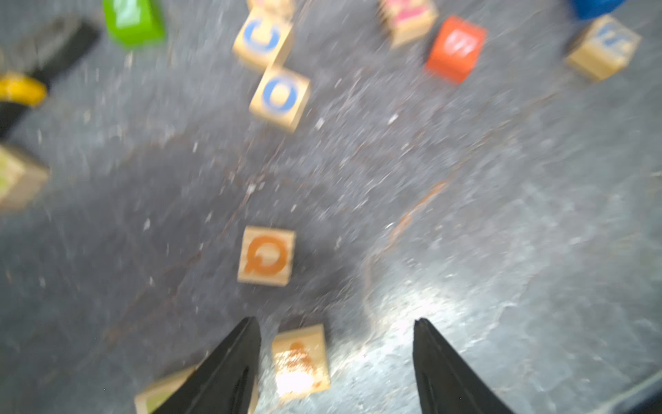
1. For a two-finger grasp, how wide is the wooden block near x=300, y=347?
About 3 centimeters, judging by the image.
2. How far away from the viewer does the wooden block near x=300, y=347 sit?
Close to 13 centimeters.
